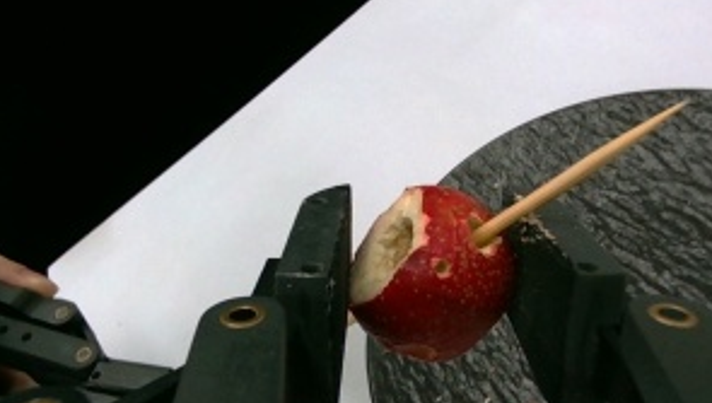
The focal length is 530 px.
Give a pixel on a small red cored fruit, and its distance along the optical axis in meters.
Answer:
(433, 271), 0.086 meters

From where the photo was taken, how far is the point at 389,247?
3.55 inches

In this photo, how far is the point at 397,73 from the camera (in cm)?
41.1

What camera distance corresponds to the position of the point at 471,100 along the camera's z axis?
1.118 ft

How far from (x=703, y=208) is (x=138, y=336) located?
0.338m

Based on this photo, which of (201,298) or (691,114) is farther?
(201,298)

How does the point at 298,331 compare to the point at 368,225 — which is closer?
the point at 298,331

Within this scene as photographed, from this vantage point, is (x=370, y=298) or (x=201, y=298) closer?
(x=370, y=298)

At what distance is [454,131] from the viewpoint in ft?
1.079

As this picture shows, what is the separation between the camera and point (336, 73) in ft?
1.506

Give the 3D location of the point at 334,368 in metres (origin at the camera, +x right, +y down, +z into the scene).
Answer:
(-0.003, 0.024, 0.076)

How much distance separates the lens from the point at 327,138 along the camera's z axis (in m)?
0.401

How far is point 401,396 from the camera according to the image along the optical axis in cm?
20.9

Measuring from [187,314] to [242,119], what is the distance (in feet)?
0.675

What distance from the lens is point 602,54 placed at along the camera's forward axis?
304mm

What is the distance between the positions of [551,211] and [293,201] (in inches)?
11.54

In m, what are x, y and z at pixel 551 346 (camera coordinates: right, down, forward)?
(0.029, 0.022, 0.077)

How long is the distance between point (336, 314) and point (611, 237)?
0.175 metres
